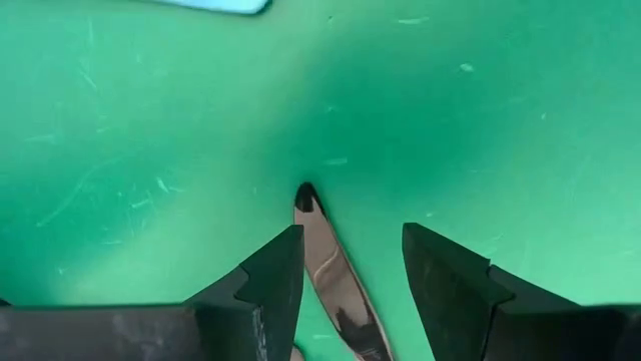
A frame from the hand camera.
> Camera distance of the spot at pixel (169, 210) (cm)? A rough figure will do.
Roughly 13 cm.
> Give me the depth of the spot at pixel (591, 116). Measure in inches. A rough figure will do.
The camera is 5 in from the spot at pixel (591, 116).
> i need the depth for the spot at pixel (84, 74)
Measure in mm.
About 115 mm from the camera.
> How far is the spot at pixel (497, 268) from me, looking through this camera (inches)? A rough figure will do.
3 in, roughly.
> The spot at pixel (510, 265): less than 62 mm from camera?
No
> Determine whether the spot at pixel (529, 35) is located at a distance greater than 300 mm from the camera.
No
